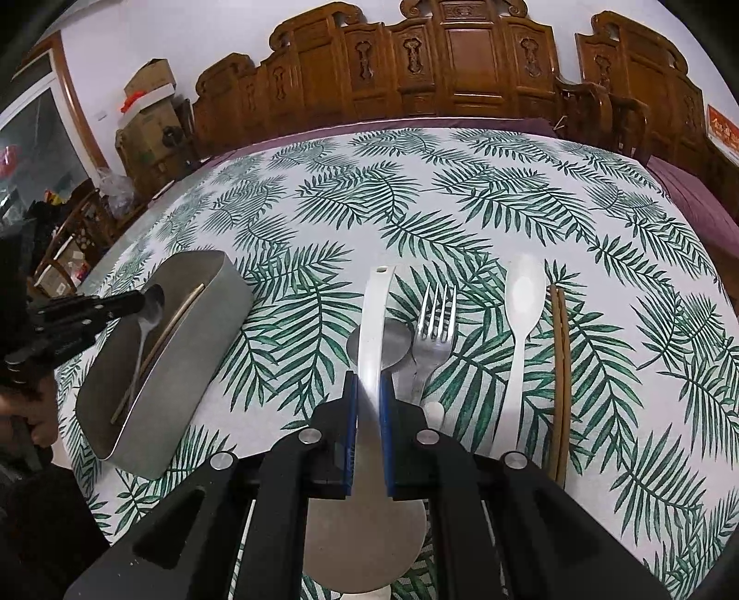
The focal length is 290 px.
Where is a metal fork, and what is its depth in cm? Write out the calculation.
Location: (432, 351)
Endpoints: (414, 340), (452, 348)
Span in the image = sqrt((452 - 414)^2 + (348 - 340)^2) = 39 px
Physical span: about 2.7 cm
Depth = focal length * physical span / span in the image = 290 * 2.7 / 39 = 20.1 cm
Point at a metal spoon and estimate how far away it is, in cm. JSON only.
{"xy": [150, 315], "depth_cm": 21.0}
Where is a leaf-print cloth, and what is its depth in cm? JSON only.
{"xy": [445, 205], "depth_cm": 29.1}
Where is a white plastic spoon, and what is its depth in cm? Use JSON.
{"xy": [524, 280], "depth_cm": 18.3}
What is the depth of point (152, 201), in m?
1.24
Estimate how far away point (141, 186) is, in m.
1.27
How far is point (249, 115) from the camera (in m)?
1.24
